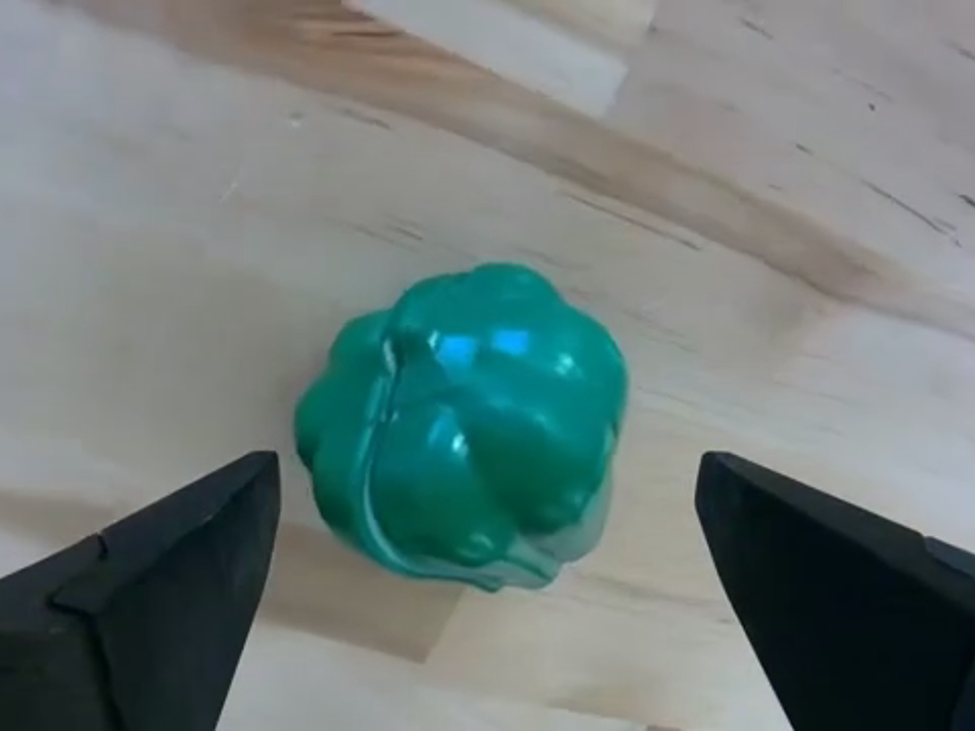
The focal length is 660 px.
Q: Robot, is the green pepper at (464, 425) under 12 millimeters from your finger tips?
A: No
